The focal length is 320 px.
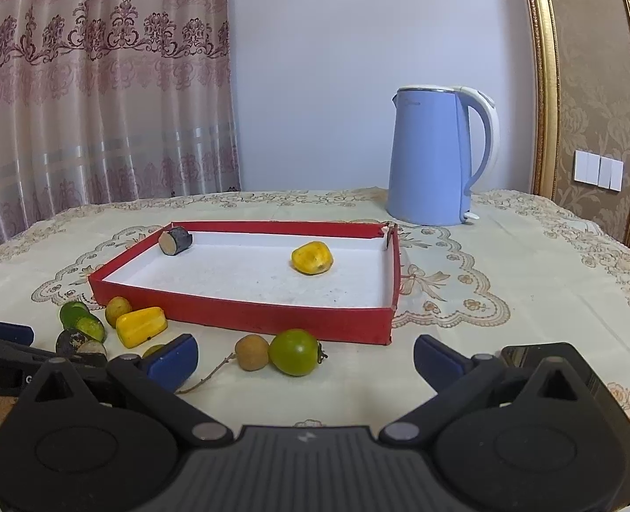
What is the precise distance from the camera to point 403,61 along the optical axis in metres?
0.960

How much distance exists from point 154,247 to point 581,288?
0.556 metres

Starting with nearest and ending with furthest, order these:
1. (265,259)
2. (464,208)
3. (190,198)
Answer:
(265,259) < (464,208) < (190,198)

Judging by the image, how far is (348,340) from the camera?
0.824 ft

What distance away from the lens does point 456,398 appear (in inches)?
2.60

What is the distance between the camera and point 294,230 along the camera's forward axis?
42.5cm

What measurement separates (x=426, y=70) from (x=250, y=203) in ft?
2.562

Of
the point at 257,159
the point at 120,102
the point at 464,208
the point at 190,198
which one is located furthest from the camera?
the point at 257,159

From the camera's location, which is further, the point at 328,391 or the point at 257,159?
the point at 257,159

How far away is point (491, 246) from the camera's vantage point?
1.395ft

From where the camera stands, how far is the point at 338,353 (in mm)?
243

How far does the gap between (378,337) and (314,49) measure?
3.955 feet

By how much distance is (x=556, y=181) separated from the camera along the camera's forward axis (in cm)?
74.3

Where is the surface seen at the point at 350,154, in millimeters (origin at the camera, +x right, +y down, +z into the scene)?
(137, -387, 1216)

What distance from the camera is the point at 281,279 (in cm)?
35.3

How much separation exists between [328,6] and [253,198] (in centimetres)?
88.7

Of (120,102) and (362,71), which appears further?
(362,71)

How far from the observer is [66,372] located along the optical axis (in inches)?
2.52

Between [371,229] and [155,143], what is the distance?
3.395ft

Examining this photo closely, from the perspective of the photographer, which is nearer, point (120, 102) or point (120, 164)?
point (120, 102)

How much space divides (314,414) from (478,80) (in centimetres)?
107.6

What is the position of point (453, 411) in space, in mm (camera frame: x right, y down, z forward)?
(31, 34, 62)

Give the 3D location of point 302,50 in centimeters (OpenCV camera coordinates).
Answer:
(-4.3, -80.9, 111.2)
